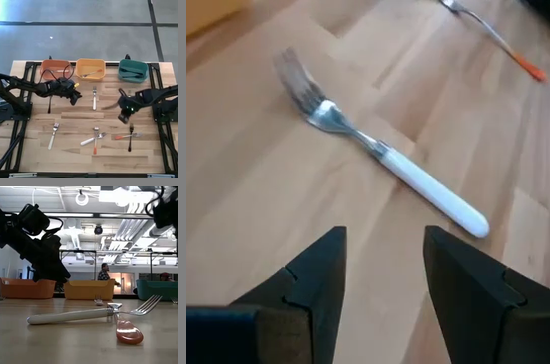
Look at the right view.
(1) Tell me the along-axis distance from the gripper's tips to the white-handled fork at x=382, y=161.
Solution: 10.4 centimeters
